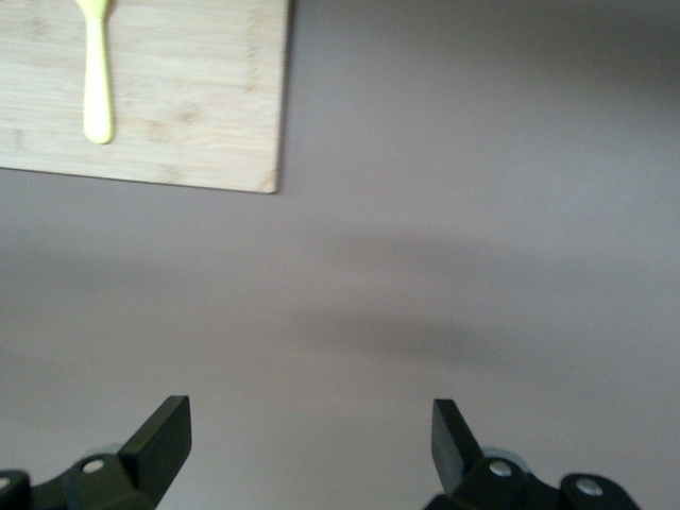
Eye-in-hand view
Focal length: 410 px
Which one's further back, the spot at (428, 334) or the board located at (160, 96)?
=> The spot at (428, 334), I'd say.
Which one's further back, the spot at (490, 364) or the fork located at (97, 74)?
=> The spot at (490, 364), I'd say.
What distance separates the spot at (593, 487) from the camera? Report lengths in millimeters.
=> It's about 93 mm away.
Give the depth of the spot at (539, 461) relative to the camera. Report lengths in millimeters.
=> Roughly 465 mm.
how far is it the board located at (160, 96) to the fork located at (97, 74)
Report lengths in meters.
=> approx 0.056 m
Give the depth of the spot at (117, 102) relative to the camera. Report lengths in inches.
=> Close to 14.5 in.
